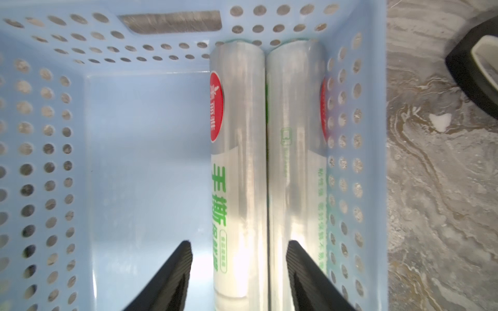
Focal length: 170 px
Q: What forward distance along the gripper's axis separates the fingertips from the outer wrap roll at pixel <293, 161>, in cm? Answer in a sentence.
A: The outer wrap roll at pixel <293, 161> lies ahead of the gripper tips, along the gripper axis, by 5.5 cm.
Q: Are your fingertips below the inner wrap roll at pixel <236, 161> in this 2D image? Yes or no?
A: Yes.
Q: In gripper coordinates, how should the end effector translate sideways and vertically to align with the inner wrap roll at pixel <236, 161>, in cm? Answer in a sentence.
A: The alignment correction needed for the inner wrap roll at pixel <236, 161> in the tool frame is 0.6 cm to the left and 2.1 cm up.
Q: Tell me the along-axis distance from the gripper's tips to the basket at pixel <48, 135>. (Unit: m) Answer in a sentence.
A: The axial distance from the jaws to the basket at pixel <48, 135> is 0.077 m.
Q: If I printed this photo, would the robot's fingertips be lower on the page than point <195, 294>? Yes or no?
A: No.
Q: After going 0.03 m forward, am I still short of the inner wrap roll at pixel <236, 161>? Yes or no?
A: yes
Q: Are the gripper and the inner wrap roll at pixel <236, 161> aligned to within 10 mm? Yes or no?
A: no
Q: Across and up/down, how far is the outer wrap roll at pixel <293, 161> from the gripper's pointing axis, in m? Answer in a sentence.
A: To line the gripper up with the outer wrap roll at pixel <293, 161> in its own frame, it should move 0.038 m to the right and 0.023 m up.
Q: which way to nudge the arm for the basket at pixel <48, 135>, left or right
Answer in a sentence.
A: The basket at pixel <48, 135> is positioned to the gripper's left.
